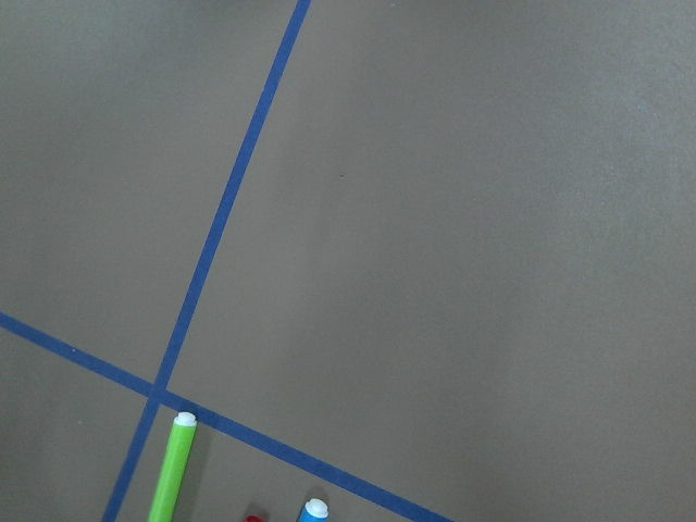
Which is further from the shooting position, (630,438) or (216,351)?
(216,351)

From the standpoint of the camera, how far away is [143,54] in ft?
1.285

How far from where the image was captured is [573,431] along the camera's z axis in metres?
0.295

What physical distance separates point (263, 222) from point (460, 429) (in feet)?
0.617

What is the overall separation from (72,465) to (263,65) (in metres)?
0.320

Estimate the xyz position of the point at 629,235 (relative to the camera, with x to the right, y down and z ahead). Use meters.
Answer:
(0.170, -0.014, 0.304)

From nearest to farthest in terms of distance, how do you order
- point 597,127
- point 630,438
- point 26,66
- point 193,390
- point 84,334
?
point 630,438 < point 597,127 < point 193,390 < point 84,334 < point 26,66

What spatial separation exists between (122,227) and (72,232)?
0.141 ft

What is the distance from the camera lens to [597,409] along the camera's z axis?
0.295 m

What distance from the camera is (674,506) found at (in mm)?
280

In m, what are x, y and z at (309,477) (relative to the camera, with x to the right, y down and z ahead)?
(-0.025, 0.141, 0.322)

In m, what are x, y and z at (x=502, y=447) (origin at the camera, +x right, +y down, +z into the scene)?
(0.093, 0.113, 0.302)

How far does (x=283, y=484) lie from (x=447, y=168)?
0.764 ft

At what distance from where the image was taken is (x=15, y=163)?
1.318 ft

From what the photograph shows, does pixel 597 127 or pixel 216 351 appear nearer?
pixel 597 127

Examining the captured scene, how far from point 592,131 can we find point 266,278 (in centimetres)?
23.2

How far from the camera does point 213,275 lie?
35.4 cm

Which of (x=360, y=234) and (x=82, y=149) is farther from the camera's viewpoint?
(x=82, y=149)

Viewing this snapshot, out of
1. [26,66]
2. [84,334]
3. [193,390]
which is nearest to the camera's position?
[193,390]

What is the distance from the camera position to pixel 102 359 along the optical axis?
0.363 metres

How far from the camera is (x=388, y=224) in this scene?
33.4cm

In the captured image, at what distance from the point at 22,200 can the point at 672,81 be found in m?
0.472

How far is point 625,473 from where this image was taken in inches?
11.30
